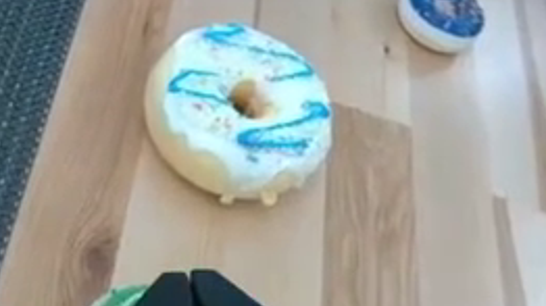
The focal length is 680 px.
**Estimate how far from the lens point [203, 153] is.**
About 266 mm.

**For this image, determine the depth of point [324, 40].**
About 362 mm.

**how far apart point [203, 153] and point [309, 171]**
About 48 mm.

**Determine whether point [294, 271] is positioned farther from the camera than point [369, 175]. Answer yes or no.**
No.

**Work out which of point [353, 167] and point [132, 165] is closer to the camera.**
Point [132, 165].

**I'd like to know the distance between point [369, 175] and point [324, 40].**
About 80 mm.

